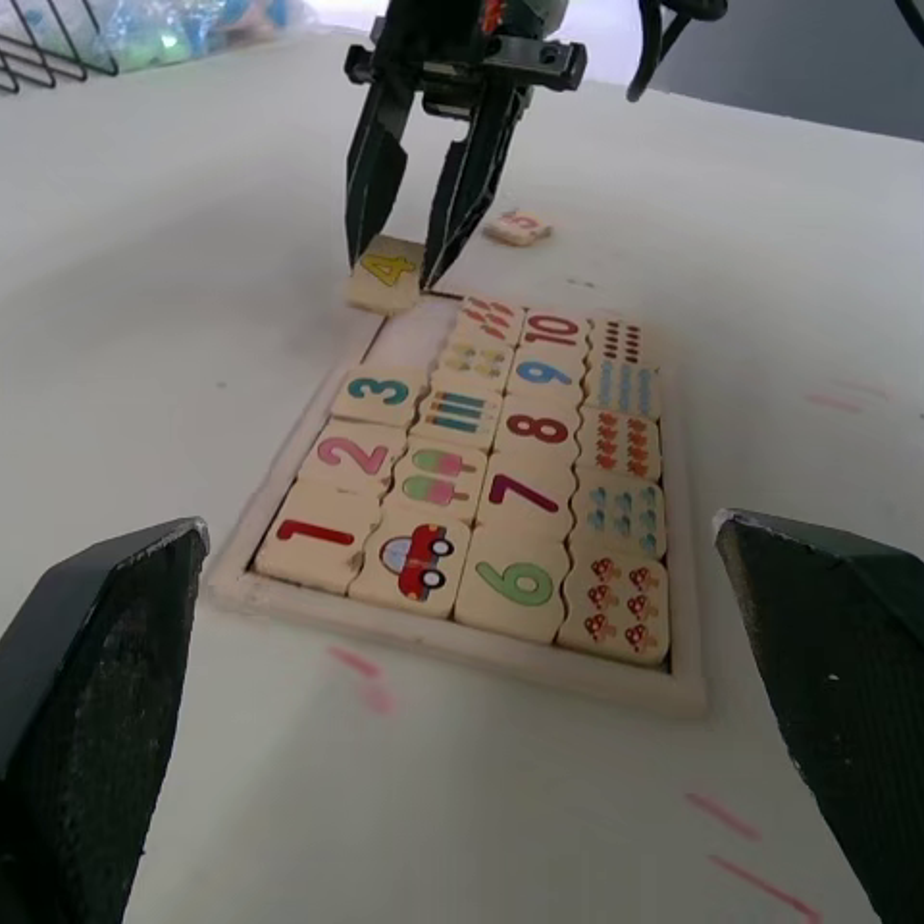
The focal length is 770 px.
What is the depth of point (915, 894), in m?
0.066
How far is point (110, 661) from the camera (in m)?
0.070
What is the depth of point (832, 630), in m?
0.077
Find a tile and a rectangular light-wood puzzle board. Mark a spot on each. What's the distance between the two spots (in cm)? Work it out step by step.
Tile: pixel (351, 457), depth ≈ 24.3 cm
Rectangular light-wood puzzle board: pixel (472, 501), depth ≈ 23.1 cm
Difference across the image ≈ 4.0 cm
Depth difference = 24.3 - 23.1 = 1.2 cm
Distance = sqrt(difference across the image^2 + depth difference^2) = sqrt(4.0^2 + 1.2^2) = 4.2 cm
